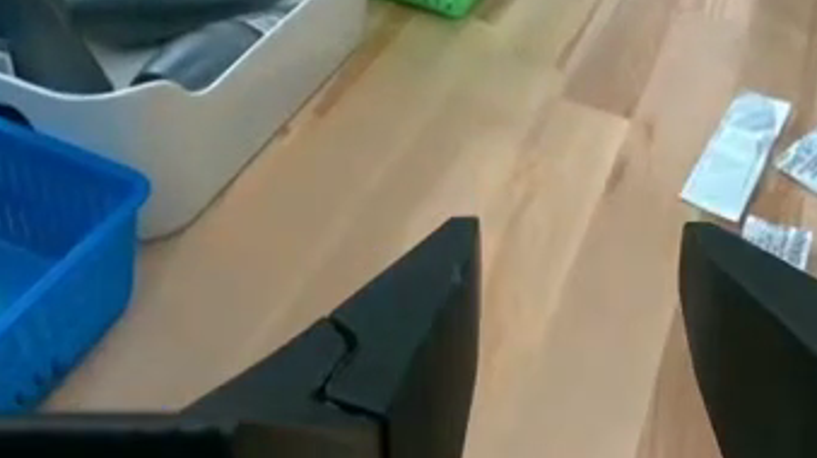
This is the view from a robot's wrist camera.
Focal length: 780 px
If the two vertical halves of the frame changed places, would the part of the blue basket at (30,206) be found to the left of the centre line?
No
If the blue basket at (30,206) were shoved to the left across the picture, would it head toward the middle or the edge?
The edge
